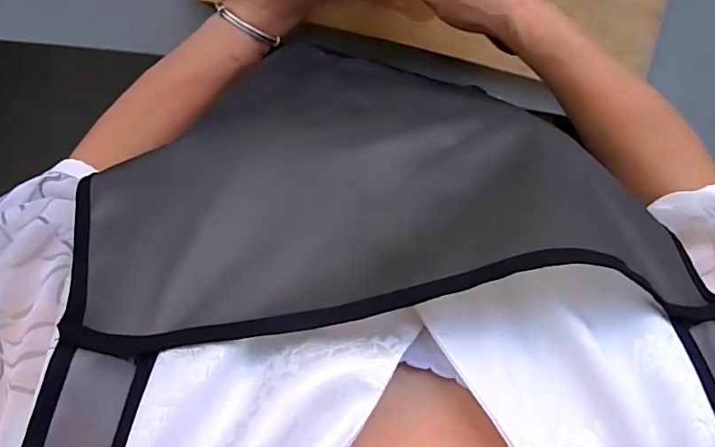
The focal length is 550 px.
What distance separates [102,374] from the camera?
166mm

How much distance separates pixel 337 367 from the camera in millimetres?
165

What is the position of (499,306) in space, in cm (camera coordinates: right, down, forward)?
(5.1, 3.1, 19.3)

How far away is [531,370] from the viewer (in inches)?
7.03

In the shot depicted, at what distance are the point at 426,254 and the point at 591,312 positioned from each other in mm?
69

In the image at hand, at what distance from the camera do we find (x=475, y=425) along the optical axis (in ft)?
0.576

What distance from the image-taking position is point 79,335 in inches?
6.56

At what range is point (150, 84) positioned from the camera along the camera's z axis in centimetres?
33.7

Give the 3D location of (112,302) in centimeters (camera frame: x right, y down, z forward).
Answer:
(-8.9, 3.1, 18.4)

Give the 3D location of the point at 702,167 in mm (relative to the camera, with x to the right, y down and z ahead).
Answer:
(219, -30, 298)

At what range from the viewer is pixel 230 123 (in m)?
0.239

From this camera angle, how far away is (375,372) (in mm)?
166

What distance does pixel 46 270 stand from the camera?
0.223 m
